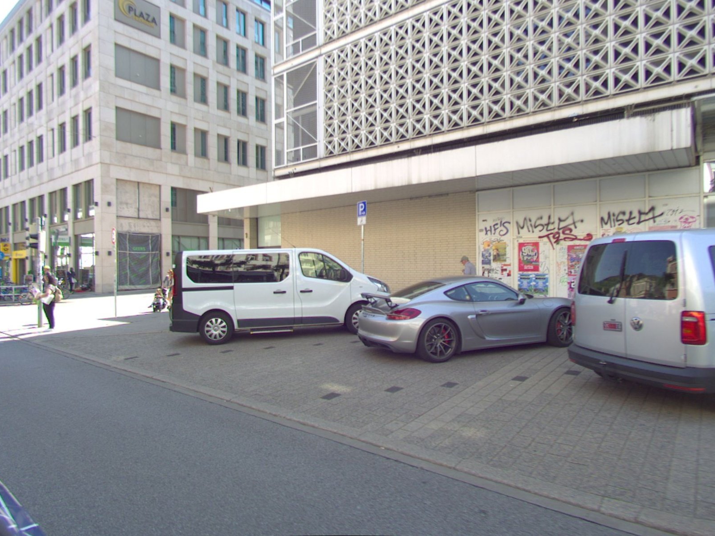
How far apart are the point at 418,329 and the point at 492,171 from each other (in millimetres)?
5953

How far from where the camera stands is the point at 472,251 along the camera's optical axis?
1422 centimetres

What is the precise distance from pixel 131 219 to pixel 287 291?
2722 cm

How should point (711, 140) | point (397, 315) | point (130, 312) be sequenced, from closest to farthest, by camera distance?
point (397, 315), point (711, 140), point (130, 312)

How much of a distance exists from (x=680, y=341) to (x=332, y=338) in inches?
253

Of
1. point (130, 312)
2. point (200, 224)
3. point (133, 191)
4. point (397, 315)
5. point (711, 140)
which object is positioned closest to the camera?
point (397, 315)

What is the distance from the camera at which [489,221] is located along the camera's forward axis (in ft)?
45.4

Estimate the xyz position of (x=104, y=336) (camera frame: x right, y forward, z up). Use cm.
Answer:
(-636, 1106, -167)

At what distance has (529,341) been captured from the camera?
24.4 feet

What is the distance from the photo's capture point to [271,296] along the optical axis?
9.23 meters

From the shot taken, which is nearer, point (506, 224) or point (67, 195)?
point (506, 224)

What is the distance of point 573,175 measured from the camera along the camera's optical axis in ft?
40.5

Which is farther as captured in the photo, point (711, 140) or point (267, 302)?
point (711, 140)

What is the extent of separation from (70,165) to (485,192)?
32290mm

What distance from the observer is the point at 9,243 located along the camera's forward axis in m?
42.3

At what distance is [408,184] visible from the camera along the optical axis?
1251cm

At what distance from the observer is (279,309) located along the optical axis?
9.27 meters

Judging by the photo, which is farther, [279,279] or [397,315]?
[279,279]

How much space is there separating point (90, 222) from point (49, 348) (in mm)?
25110

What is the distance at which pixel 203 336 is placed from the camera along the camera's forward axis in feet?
29.3

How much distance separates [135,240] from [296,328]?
2701cm

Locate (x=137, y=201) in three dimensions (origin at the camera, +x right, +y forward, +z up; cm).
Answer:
(-1601, 3213, 471)

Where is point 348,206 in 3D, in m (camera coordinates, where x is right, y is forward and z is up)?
(-0.33, 17.18, 2.30)
